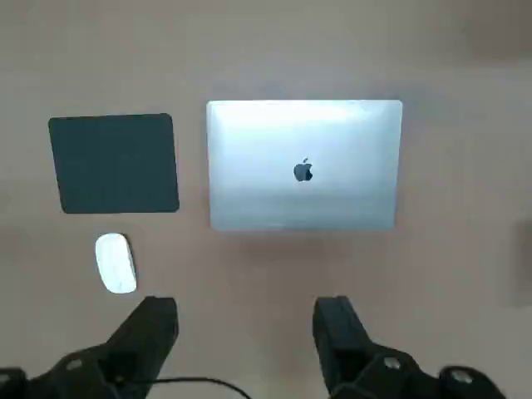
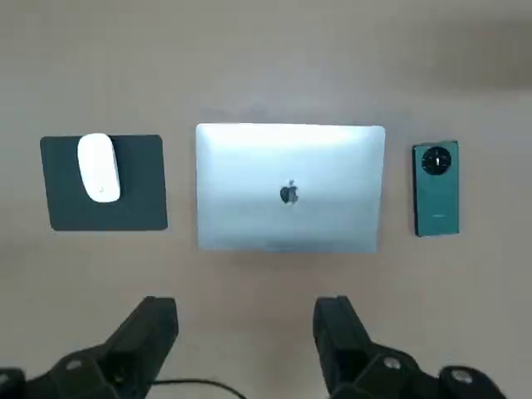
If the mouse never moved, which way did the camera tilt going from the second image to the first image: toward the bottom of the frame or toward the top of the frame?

Toward the top of the frame

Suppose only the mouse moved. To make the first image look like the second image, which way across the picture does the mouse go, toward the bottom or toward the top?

Toward the top

